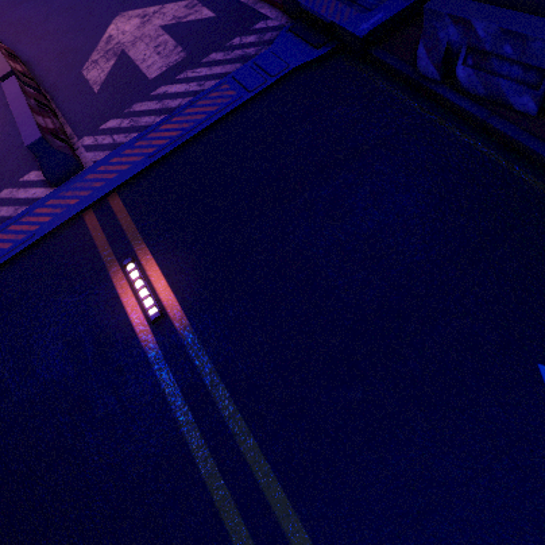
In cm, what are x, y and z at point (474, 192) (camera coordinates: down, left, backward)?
(-98, -248, -525)

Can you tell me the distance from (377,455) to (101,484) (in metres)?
3.03

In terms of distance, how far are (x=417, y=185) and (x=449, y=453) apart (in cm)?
326

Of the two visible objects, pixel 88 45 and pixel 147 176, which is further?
pixel 88 45

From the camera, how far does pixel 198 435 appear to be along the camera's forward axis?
471 cm

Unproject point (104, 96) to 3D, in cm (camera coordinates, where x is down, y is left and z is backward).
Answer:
(-353, 336, -894)

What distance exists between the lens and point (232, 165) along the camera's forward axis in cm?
678

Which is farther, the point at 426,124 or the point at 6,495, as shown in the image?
the point at 426,124

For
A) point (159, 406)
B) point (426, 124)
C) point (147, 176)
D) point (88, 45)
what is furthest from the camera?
point (88, 45)

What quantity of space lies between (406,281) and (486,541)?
2.59m

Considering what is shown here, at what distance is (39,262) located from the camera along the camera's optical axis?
22.8 feet

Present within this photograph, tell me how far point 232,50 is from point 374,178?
14.7 feet

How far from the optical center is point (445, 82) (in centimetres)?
606

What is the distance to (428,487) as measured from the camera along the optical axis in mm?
3810

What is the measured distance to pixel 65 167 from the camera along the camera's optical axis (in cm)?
770

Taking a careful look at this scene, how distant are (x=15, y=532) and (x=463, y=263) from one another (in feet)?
19.1

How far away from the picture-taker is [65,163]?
7650mm

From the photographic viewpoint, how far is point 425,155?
576cm

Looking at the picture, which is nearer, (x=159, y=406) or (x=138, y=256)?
(x=159, y=406)

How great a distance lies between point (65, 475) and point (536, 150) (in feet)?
21.8

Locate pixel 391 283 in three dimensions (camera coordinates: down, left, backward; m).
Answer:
(0.14, -1.39, -4.95)

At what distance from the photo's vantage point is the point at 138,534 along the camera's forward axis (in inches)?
172

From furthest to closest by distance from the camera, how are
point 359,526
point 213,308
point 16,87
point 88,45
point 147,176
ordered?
point 88,45 > point 16,87 > point 147,176 > point 213,308 > point 359,526
